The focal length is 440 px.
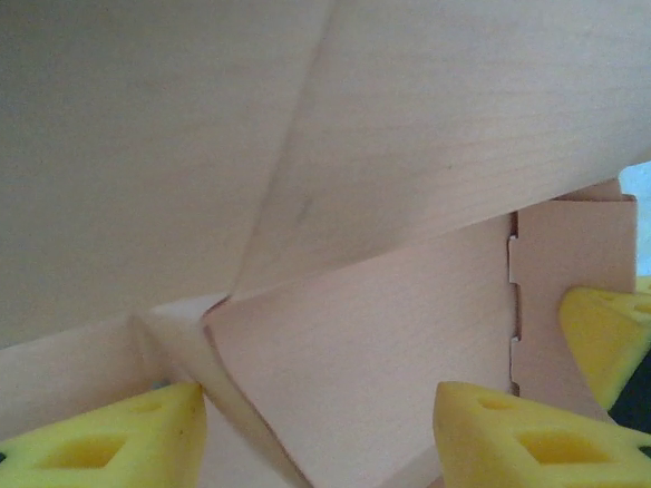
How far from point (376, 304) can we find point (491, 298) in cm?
6.2

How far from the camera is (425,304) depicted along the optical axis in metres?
0.148

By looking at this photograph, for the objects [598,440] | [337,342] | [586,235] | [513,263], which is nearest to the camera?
[598,440]

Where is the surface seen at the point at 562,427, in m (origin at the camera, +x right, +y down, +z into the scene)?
(0.038, 0.029, 0.071)

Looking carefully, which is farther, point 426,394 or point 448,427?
point 426,394

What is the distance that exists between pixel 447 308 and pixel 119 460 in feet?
0.393

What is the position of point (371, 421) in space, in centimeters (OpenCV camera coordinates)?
(1.5, 5.9, 14.6)

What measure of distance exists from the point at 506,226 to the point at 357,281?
0.077m

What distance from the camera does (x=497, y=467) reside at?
6.4 centimetres

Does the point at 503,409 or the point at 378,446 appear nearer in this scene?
the point at 503,409

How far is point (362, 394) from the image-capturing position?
0.141 m

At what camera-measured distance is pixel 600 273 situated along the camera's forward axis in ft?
0.506

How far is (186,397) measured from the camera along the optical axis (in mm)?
83

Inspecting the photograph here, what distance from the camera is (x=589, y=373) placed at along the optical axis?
15.0cm

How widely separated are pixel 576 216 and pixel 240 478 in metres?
0.138

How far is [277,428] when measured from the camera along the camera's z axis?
126 mm

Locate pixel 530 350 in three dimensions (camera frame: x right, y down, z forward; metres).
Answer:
(0.085, 0.044, 0.183)

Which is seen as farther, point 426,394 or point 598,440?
point 426,394

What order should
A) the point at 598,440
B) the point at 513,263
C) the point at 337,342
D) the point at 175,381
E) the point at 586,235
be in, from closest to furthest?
1. the point at 598,440
2. the point at 175,381
3. the point at 337,342
4. the point at 586,235
5. the point at 513,263

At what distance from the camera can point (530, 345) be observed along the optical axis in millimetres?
182

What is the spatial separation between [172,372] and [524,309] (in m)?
0.139

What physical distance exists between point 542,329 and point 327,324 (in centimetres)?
9.8

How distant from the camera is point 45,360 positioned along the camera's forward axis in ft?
0.302
